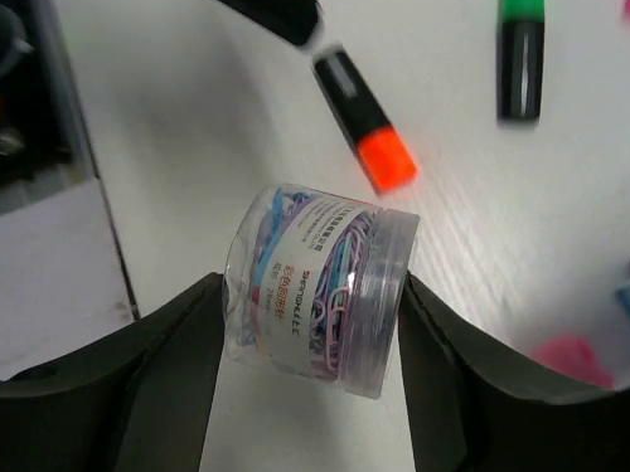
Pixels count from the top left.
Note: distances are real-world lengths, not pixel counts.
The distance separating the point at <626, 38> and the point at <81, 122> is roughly 38 cm.
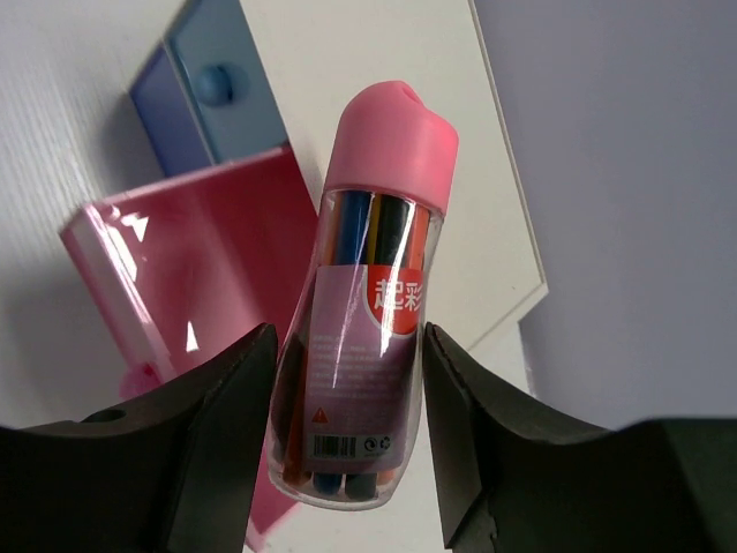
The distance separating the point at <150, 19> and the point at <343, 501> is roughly 34 cm.
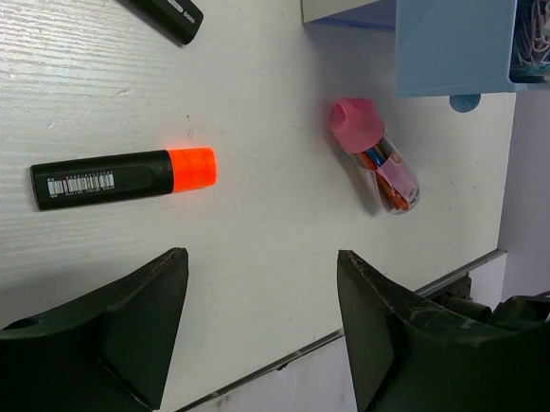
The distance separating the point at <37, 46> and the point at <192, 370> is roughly 23 cm.
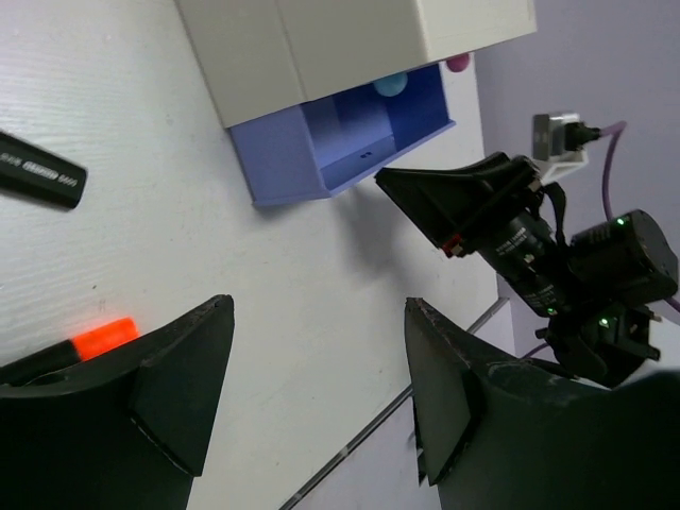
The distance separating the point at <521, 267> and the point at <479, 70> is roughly 50 cm.
